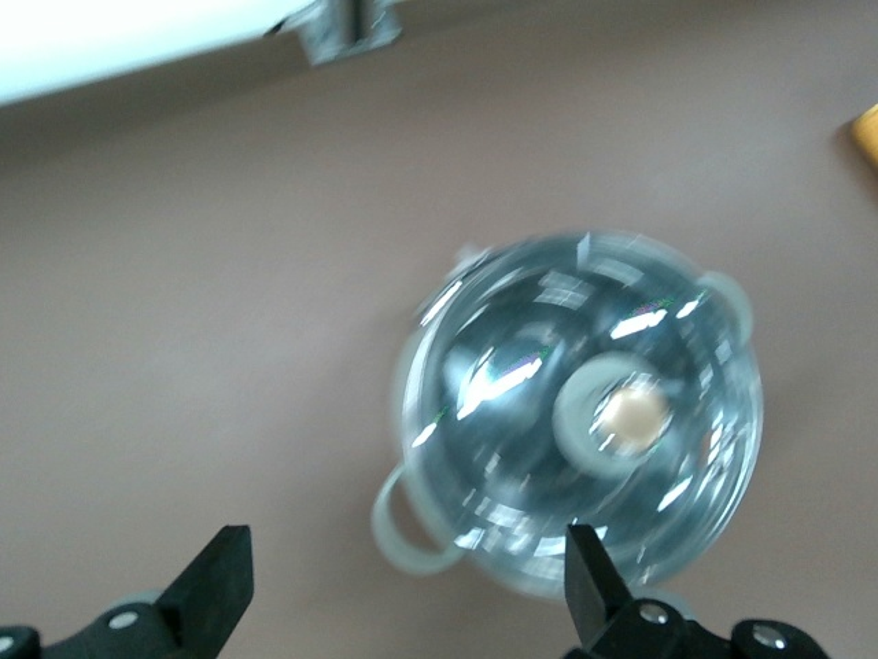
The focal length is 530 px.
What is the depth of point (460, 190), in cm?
49.1
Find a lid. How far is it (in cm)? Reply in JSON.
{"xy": [580, 380], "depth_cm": 33.2}
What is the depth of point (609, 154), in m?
0.517
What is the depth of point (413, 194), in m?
0.484
